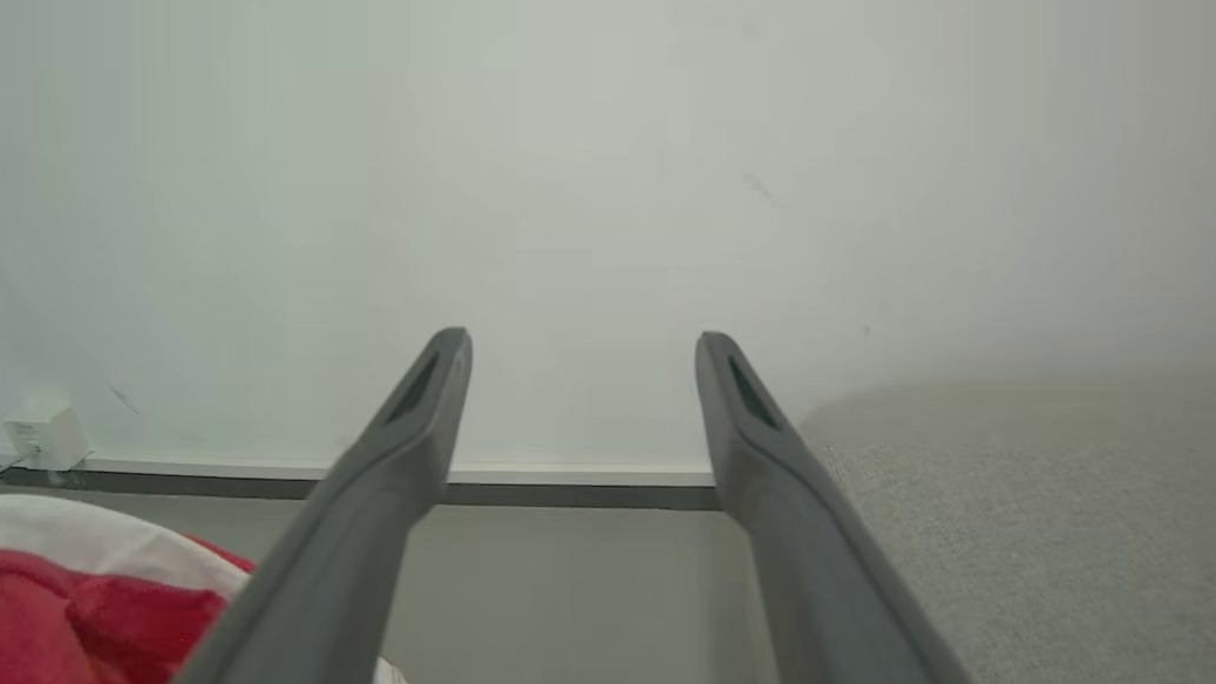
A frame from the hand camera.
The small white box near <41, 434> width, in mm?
98 mm
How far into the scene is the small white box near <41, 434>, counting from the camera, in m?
0.817 m
